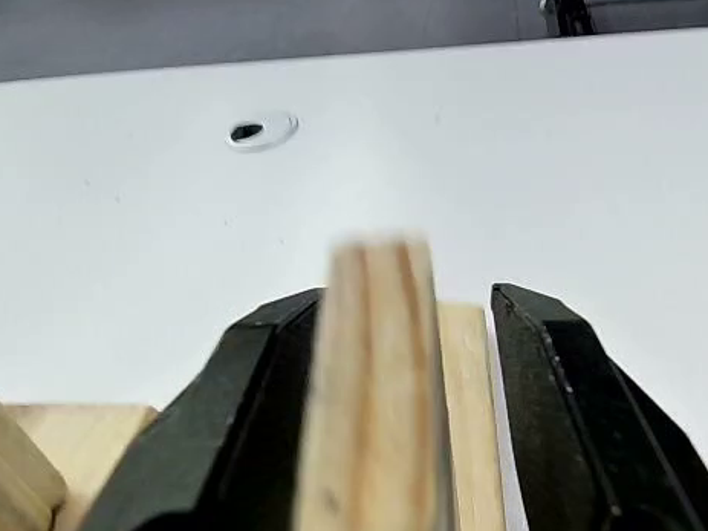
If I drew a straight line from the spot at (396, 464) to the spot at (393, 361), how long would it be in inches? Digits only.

0.6

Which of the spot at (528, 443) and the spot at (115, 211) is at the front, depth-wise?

spot at (528, 443)

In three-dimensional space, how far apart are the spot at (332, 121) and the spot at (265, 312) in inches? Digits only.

12.6

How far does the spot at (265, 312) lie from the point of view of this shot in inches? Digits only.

3.2

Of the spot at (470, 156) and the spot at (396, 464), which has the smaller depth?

spot at (396, 464)

